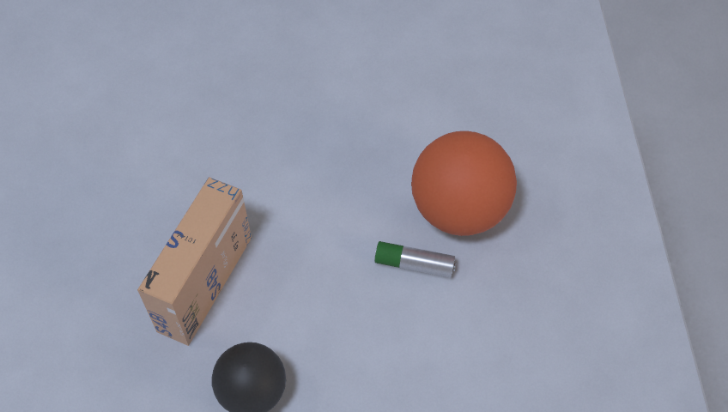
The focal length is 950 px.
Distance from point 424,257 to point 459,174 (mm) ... 61 mm
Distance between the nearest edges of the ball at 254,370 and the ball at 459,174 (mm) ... 127 mm
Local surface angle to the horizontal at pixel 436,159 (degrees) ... 36 deg
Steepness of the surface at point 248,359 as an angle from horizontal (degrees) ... 12 deg
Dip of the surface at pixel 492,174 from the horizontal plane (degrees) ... 35 deg
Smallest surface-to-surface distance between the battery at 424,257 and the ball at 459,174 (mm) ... 13 mm
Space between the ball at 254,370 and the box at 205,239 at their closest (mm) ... 29 mm
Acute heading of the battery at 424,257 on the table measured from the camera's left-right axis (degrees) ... 13 deg
